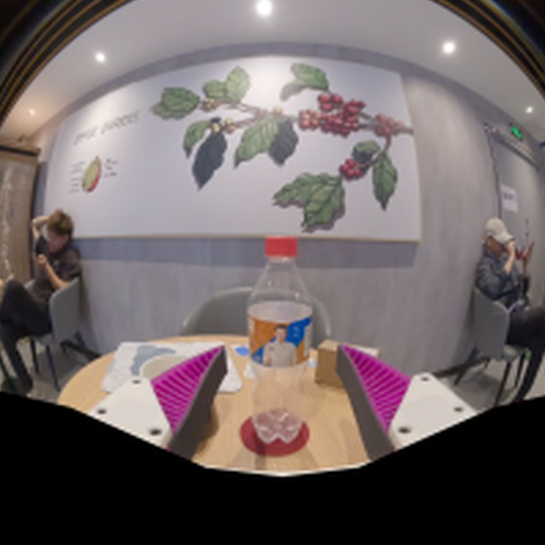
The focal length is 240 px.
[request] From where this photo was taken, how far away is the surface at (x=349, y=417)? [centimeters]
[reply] 29.3 centimeters.
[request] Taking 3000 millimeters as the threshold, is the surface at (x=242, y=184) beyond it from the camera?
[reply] No.
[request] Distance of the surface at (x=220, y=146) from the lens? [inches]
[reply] 48.1 inches.
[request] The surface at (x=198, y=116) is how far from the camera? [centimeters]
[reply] 119.7 centimeters.
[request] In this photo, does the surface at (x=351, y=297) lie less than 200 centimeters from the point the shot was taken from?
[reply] Yes.
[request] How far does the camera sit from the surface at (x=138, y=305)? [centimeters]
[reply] 144.5 centimeters.
